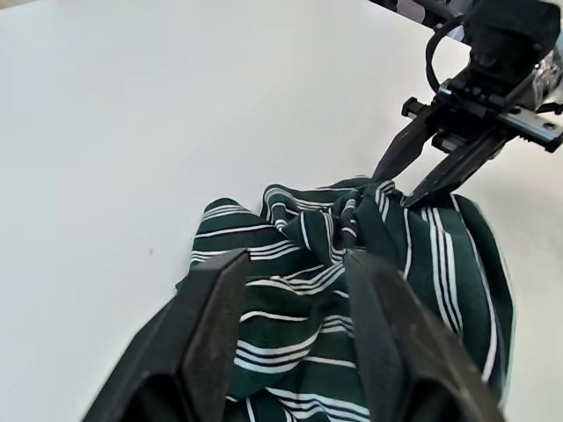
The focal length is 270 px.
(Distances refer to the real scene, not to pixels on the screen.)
spatial distance the spot at [347, 44] to the spot at [134, 249]: 427 millimeters.
camera-nearest of the spot at [139, 303] and the spot at [457, 155]: The spot at [139, 303].
the bunched T-shirt at [299, 265] observed depth: 171 millimeters.
depth at the spot at [134, 249]: 171 millimeters.
